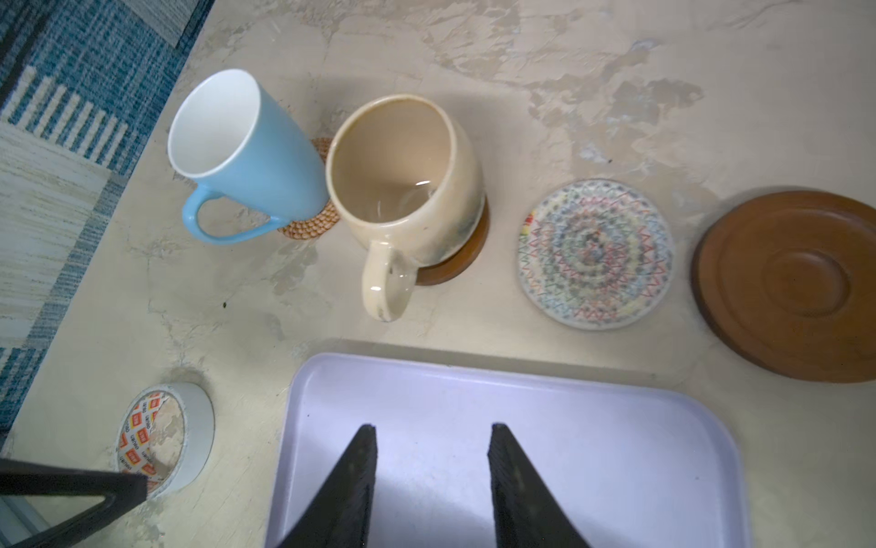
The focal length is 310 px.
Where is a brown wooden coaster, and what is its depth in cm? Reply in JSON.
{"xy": [783, 269], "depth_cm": 19.3}
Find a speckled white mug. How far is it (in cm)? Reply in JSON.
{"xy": [409, 128], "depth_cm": 21.1}
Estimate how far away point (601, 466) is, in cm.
20.1
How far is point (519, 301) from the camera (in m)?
0.24
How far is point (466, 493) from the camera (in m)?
0.22
